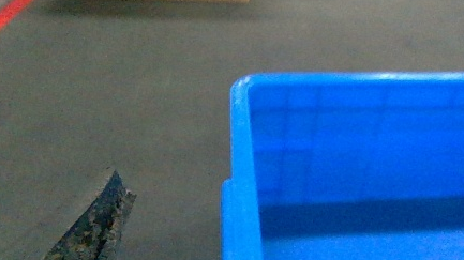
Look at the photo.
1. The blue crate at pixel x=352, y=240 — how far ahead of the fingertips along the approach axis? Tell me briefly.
Looks like 225 mm.
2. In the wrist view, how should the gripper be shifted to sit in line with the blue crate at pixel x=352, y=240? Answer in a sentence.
Correction is 73 mm right and 284 mm down.
